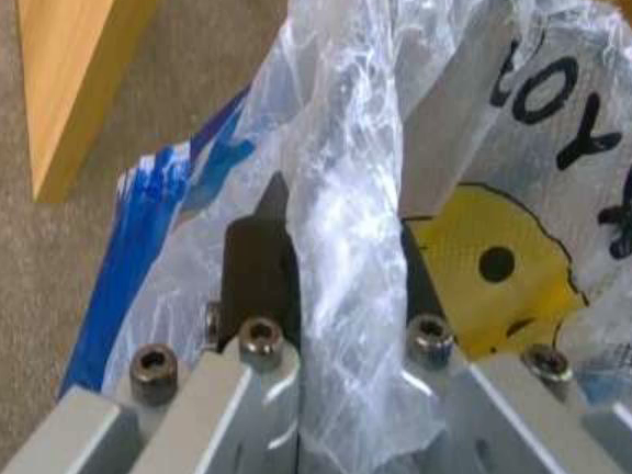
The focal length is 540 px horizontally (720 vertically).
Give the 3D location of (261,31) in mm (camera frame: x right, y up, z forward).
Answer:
(-78, 217, 739)

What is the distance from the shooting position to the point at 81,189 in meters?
0.481

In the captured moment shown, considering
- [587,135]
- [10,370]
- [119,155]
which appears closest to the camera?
[587,135]

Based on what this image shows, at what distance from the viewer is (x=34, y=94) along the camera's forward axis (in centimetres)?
44.1

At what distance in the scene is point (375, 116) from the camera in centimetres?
12.3

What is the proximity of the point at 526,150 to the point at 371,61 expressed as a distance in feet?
0.384

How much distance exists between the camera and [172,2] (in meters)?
0.662

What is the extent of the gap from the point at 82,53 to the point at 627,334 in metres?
0.343

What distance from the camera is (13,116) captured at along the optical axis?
455 millimetres

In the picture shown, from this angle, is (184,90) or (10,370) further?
(184,90)

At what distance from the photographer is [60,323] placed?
0.435m

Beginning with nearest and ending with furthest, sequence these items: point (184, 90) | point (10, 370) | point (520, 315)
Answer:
point (520, 315)
point (10, 370)
point (184, 90)

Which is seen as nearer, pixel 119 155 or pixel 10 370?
pixel 10 370

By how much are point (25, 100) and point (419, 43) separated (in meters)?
0.432

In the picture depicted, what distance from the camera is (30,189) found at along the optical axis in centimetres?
44.7

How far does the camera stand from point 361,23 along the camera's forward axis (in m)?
0.129

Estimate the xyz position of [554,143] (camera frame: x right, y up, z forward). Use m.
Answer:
(0.090, 0.027, 0.213)

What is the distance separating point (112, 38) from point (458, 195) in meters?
0.238

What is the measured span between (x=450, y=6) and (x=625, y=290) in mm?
135

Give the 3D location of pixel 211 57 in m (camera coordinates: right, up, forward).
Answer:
(-0.138, 0.175, 0.676)

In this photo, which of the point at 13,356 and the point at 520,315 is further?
the point at 13,356

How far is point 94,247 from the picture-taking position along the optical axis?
47.3cm

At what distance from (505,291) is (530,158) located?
1.92 inches
